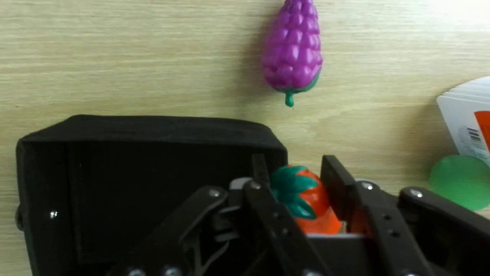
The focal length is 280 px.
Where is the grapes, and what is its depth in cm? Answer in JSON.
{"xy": [293, 53], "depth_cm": 19.4}
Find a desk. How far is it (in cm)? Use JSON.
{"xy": [134, 77], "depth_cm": 22.7}
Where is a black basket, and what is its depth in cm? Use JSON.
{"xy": [172, 128], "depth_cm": 20.3}
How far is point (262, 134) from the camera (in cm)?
21.1
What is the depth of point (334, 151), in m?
0.27
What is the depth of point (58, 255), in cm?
21.5
